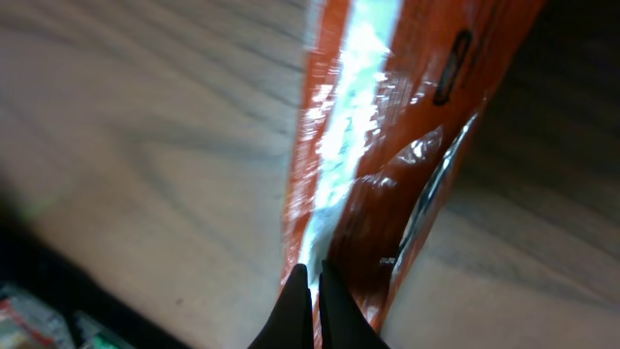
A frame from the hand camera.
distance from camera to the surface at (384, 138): 8.5 centimeters
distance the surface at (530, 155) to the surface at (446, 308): 6.3 centimeters
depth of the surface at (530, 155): 7.6 centimeters
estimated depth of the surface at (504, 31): 6.6 centimeters
